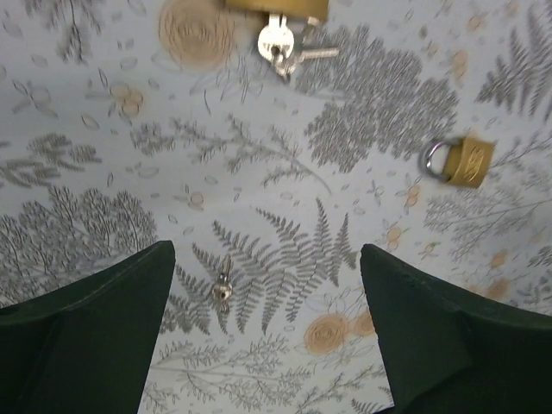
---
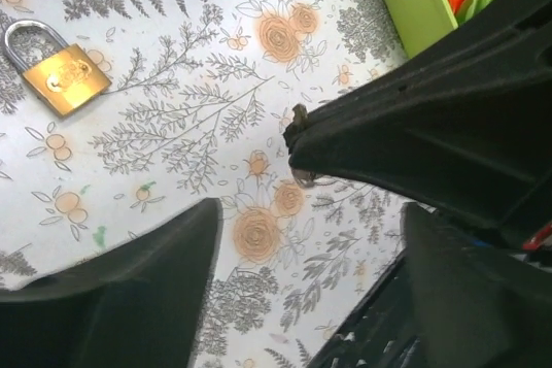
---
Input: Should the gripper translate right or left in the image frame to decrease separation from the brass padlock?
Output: left
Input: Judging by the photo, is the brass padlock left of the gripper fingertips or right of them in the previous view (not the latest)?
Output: right
